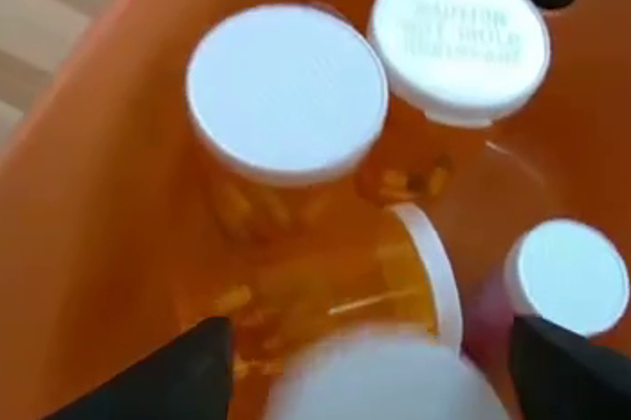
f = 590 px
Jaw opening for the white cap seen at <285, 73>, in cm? roughly 4.1 cm
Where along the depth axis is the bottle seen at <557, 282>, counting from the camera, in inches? The depth is 5.9 in.
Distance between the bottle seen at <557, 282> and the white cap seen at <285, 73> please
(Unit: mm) About 87 mm, straight-line.
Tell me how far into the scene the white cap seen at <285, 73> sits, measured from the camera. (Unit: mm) That's 123 mm.
